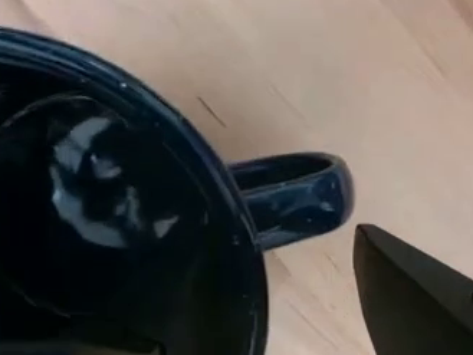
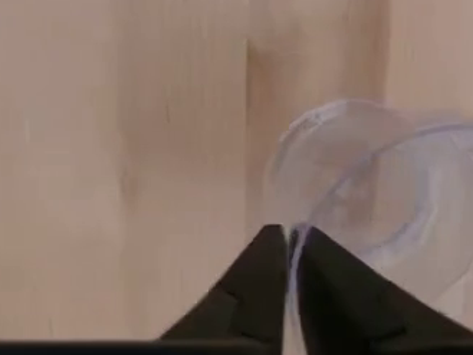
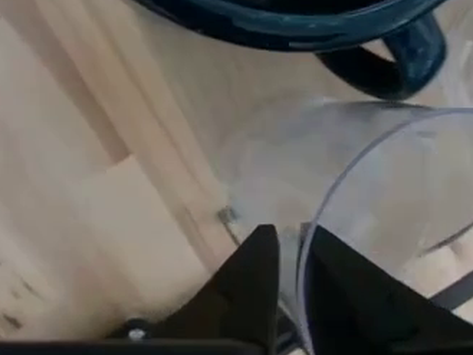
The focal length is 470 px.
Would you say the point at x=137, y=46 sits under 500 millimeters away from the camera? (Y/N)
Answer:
Y
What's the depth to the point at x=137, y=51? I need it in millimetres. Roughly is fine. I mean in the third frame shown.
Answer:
304 millimeters, roughly.
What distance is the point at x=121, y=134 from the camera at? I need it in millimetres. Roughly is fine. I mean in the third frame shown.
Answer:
Somewhere near 315 millimeters.
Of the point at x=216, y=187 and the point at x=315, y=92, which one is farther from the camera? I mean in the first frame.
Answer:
The point at x=315, y=92, by depth.
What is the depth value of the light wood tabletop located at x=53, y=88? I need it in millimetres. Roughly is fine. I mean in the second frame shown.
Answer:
163 millimeters, roughly.
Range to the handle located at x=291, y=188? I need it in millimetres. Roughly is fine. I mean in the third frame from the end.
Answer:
Approximately 110 millimeters.
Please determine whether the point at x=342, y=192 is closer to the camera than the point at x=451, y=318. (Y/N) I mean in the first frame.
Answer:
N
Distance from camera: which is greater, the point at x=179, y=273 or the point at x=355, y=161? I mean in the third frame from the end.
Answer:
It's the point at x=355, y=161.
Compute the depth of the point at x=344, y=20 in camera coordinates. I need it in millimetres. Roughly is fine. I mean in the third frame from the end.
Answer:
Around 166 millimeters.
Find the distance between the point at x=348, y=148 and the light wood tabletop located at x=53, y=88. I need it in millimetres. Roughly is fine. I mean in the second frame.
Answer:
106 millimeters or so.
